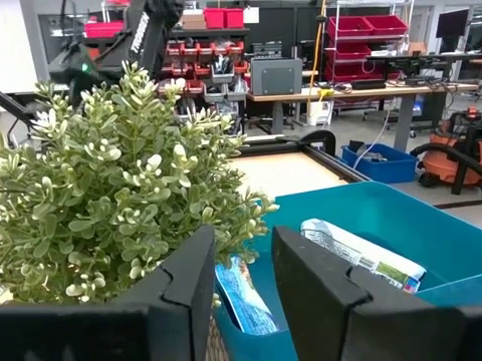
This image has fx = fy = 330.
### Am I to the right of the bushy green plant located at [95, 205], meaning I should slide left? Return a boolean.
true

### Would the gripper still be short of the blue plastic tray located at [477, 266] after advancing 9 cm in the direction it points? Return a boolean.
true

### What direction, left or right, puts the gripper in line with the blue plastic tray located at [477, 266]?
right

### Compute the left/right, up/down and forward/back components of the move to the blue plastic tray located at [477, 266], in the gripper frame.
9.3 in to the right, 4.8 in down, 6.2 in forward

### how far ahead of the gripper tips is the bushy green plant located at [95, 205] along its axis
2.0 in

